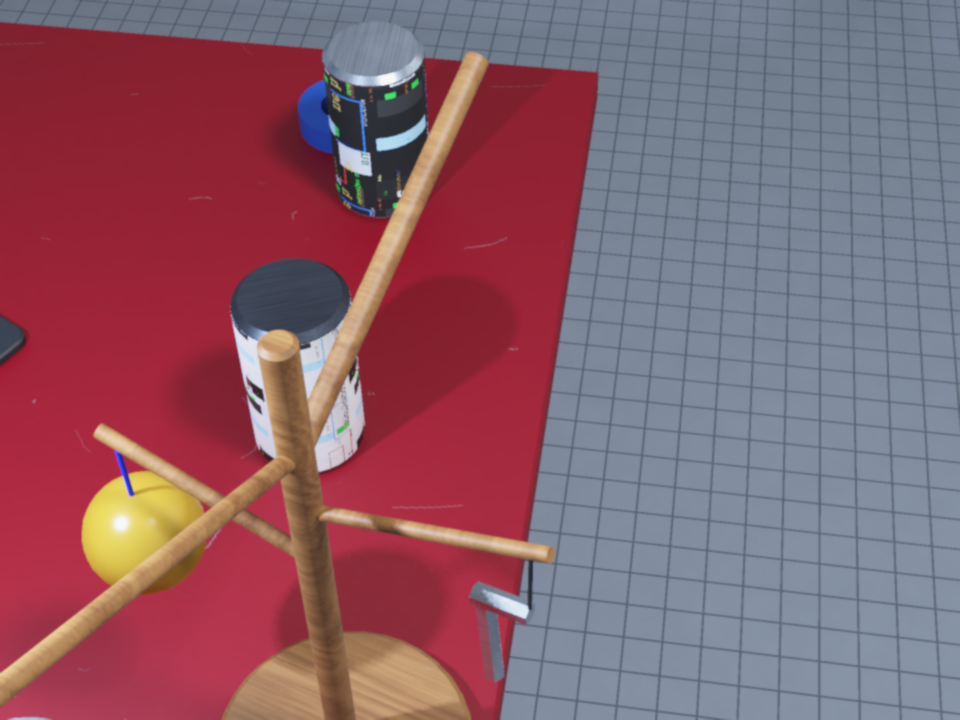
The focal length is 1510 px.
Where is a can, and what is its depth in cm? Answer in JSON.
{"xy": [375, 113], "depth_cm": 97.0}
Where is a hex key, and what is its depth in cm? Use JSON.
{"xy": [488, 623], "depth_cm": 61.1}
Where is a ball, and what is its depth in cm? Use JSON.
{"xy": [138, 528], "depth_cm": 67.1}
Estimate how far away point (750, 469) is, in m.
1.717
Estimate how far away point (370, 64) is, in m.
0.962
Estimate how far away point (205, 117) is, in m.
1.119
